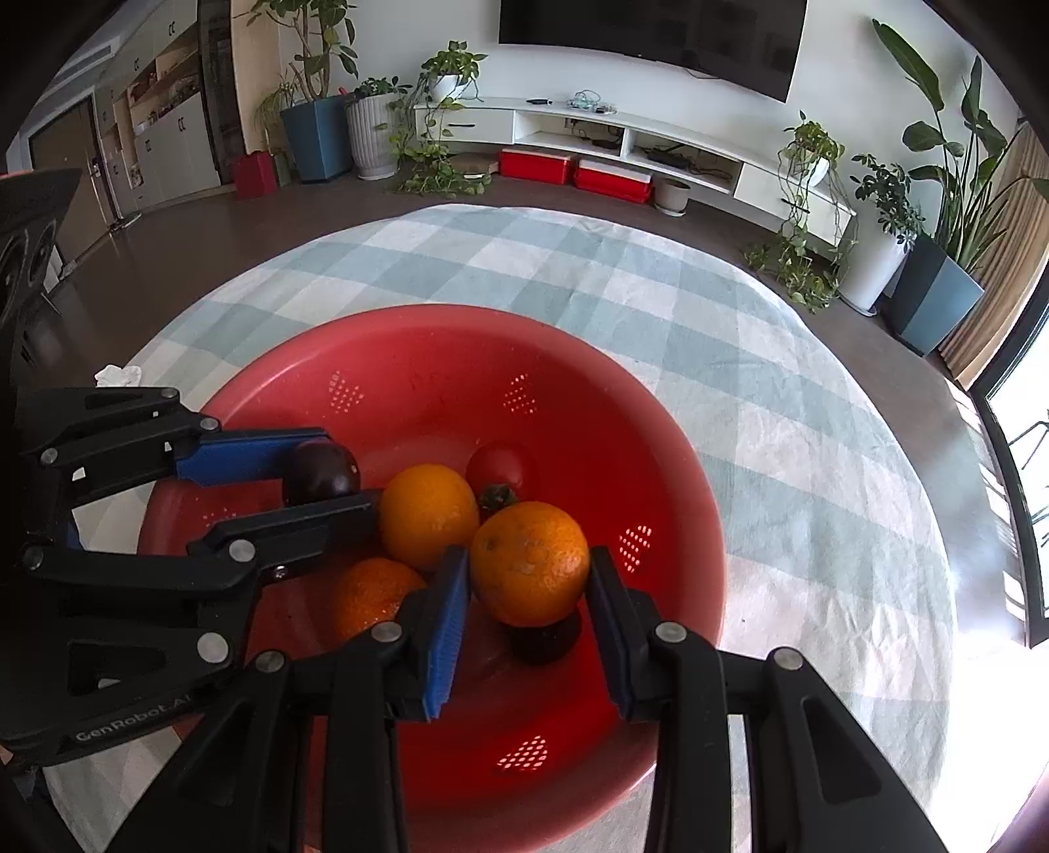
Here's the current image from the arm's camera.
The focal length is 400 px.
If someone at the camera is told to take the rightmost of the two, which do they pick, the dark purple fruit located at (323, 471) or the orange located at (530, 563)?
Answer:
the orange
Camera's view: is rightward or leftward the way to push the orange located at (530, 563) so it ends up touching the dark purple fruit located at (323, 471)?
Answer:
leftward
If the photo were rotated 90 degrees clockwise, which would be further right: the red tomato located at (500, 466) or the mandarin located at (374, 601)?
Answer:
the red tomato
